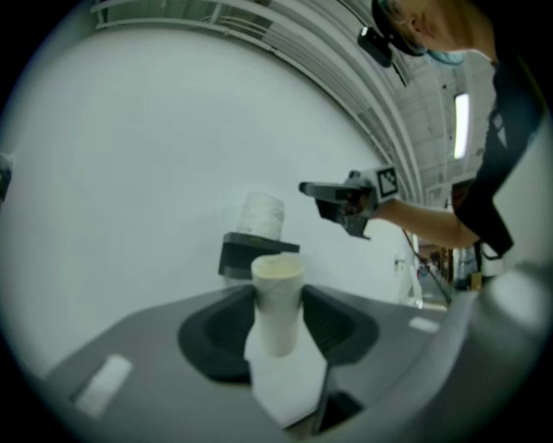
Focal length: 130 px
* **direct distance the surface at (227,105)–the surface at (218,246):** 0.504 metres
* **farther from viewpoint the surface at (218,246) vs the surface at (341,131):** the surface at (341,131)
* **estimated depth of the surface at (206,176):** 0.314 metres
